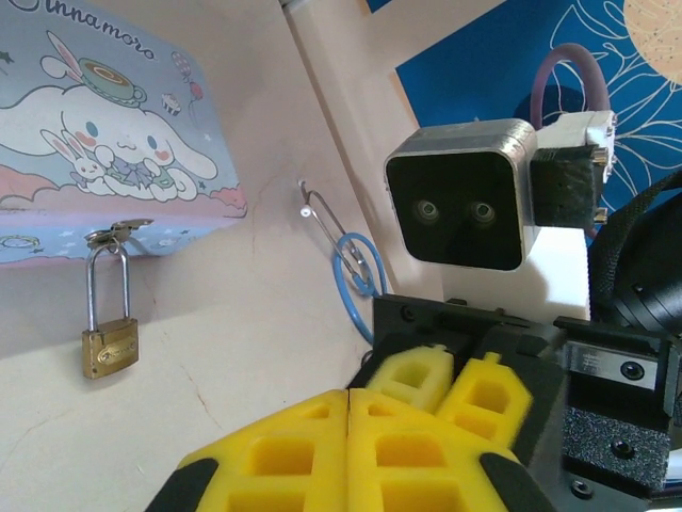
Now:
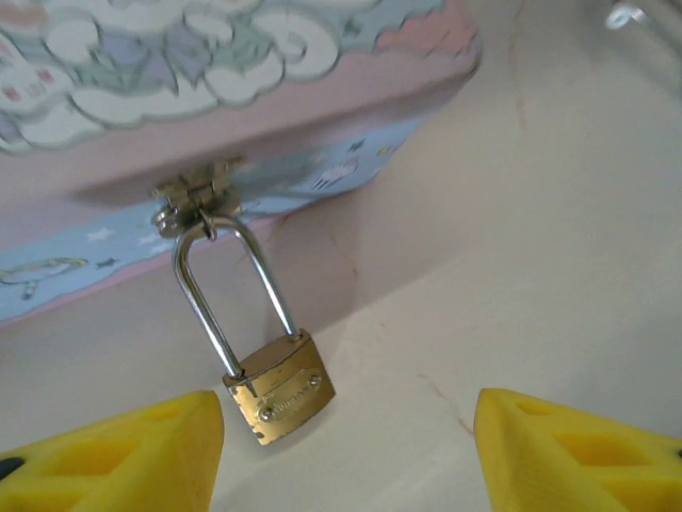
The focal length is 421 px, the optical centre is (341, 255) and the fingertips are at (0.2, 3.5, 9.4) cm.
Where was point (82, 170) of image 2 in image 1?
[105, 206]
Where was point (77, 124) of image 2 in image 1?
[105, 188]
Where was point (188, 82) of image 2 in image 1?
[143, 186]
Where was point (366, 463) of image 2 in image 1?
[144, 407]
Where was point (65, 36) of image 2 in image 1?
[102, 154]
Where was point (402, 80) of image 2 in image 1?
[218, 212]
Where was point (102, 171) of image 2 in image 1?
[111, 209]
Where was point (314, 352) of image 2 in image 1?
[136, 330]
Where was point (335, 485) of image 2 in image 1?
[125, 416]
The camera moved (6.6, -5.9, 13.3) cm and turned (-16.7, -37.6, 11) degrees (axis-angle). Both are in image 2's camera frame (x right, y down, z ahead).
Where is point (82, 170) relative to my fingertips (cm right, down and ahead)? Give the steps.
Match in image 1: (105, 206)
Lens distortion: small
With the camera's turn undone = (105, 206) rotated by (16.7, 37.6, -11) degrees = (382, 104)
Disparity in x = 382 - 82 = 300 px
Pixels from centre = 382 - 341 = 41 px
Depth = (focal length * move right - pixels from centre * move ahead) / disparity = (421 * 6.6 - 41 * 13.3) / 300 = (2778.6 - 545.3) / 300 = 2233.3 / 300 = 7.4 cm
Right of the camera = (x - centre x) * depth / focal length = (82 - 341) * 7.4 / 421 = -4.6 cm
Down from the camera = (y - centre y) * depth / focal length = (170 - 255) * 7.4 / 421 = -1.5 cm
Offset = (right, down, depth) - fingertips = (-4.6, -1.5, 7.4) - (0.2, 3.5, 9.4) = (-4.8, -5.0, -2.0) cm
Between the fingers? no
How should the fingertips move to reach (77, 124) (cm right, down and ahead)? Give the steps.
Match in image 1: (105, 188)
Lens distortion: small
With the camera's turn undone = (105, 188) rotated by (16.7, 37.6, -11) degrees = (378, 87)
Disparity in x = 378 - 77 = 301 px
Pixels from centre = 378 - 341 = 37 px
Depth = (focal length * move right - pixels from centre * move ahead) / disparity = (421 * 6.6 - 37 * 13.3) / 301 = (2778.6 - 492.1) / 301 = 2286.5 / 301 = 7.6 cm
Right of the camera = (x - centre x) * depth / focal length = (77 - 341) * 7.6 / 421 = -4.8 cm
Down from the camera = (y - centre y) * depth / focal length = (124 - 255) * 7.6 / 421 = -2.4 cm
Offset = (right, down, depth) - fingertips = (-4.8, -2.4, 7.6) - (0.2, 3.5, 9.4) = (-5.0, -5.9, -1.8) cm
Between the fingers? no
